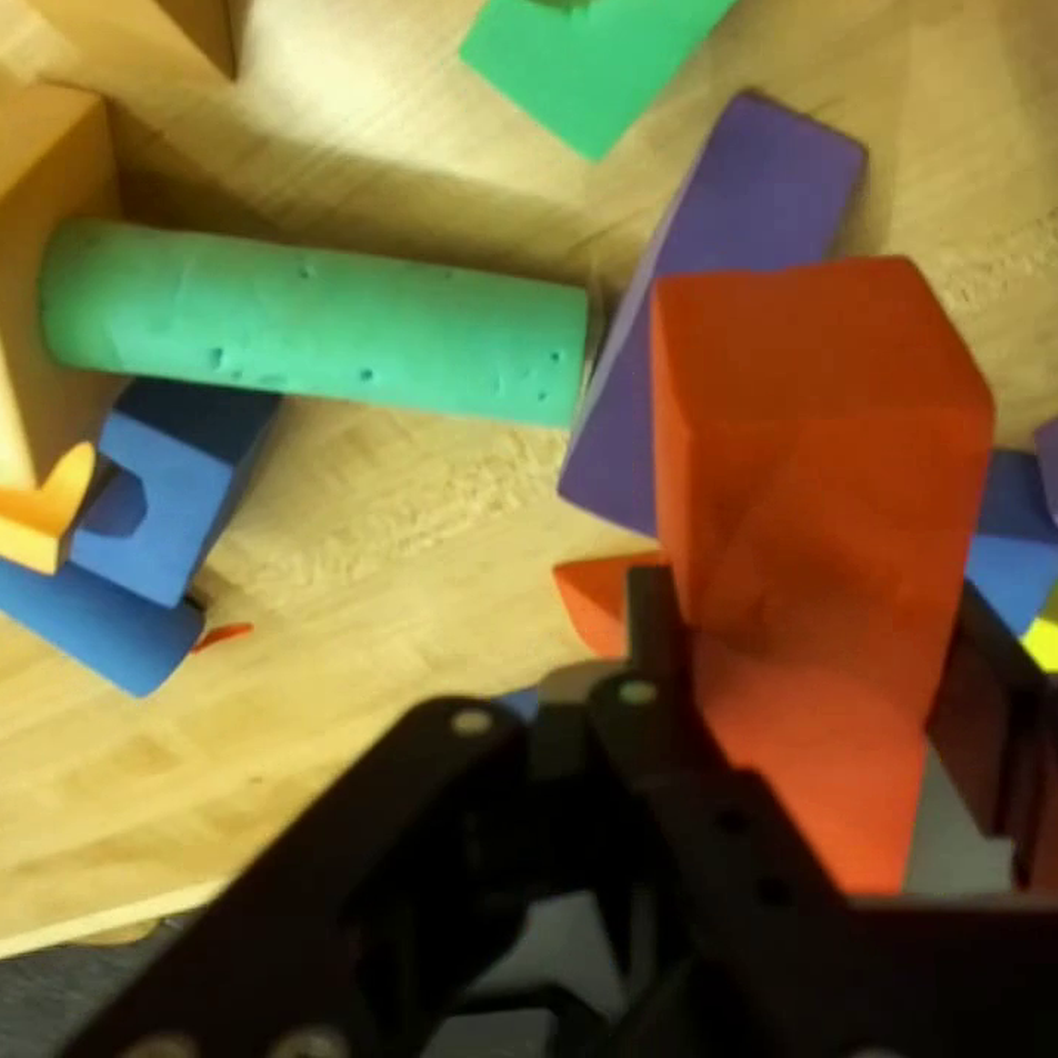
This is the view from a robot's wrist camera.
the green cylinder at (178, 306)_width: 3.5 cm.
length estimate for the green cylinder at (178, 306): 12.8 cm.
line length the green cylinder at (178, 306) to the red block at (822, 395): 18.7 cm.
